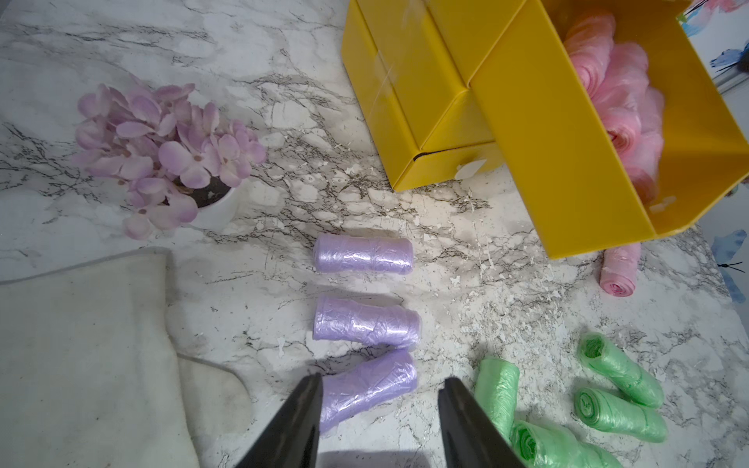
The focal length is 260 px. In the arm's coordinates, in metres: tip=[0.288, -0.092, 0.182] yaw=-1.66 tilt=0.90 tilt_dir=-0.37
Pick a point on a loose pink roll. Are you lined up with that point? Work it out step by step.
Loose pink roll: pixel (618, 268)
Where the gripper would land if lowered vertically: (318, 366)
Gap right in the image: about 0.404 m
Gap up in the image: about 0.113 m
Image right, in the arm's axes = (cos(yaw), sin(yaw)) = (cos(-1.66), sin(-1.66)) = (-0.089, -0.996)
Image up, in the arm's axes = (-sin(yaw), cos(yaw)) = (0.996, -0.089)
Move = gap right * image right + gap up * image up = 0.404 * (-0.089, -0.996) + 0.113 * (0.996, -0.089) = (0.077, -0.412) m
Goal = tip + move = (0.288, -0.092) + (0.077, -0.412) = (0.365, -0.504) m
Distance to move = sqrt(0.077^2 + (-0.412)^2) = 0.419 m
Lined up (within 0.02 m)? 0.419 >= 0.02, so no
